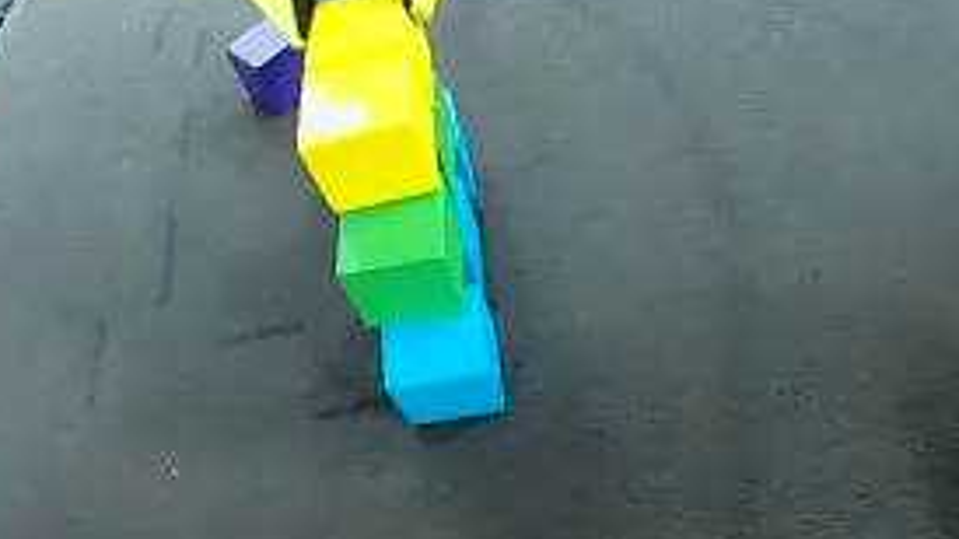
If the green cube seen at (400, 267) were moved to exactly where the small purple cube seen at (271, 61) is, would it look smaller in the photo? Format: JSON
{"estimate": "yes"}

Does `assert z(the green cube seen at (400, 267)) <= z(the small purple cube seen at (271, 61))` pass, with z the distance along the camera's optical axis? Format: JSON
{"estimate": "yes"}

